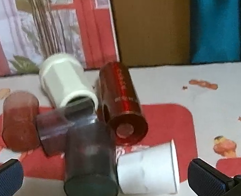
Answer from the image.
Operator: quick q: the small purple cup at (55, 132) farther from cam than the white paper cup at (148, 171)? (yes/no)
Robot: Yes
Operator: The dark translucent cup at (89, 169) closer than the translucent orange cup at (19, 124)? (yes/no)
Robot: Yes
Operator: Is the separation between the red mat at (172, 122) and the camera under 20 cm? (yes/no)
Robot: No
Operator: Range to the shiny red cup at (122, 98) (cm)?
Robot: 38.4 cm
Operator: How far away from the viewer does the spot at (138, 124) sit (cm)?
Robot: 36.0 cm
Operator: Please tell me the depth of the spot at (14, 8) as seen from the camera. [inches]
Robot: 28.4 in
